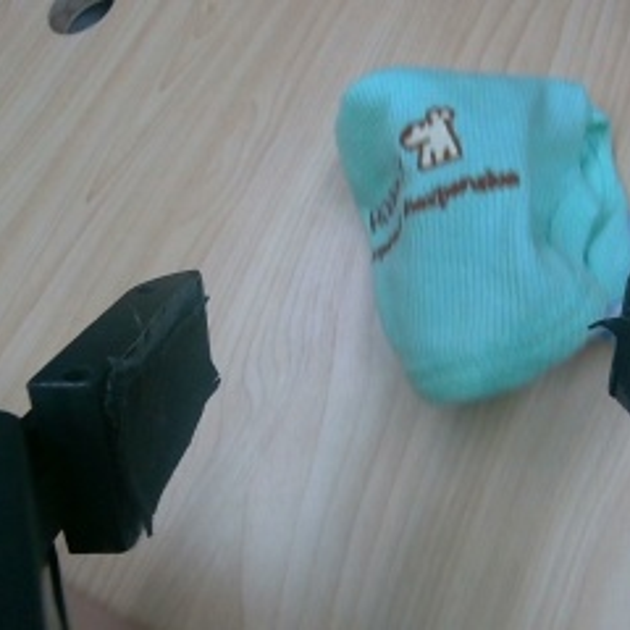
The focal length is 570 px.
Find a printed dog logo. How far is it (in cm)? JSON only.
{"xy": [429, 137], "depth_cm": 19.1}
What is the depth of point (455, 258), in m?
0.179
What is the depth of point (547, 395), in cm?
21.3
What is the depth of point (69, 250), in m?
0.295
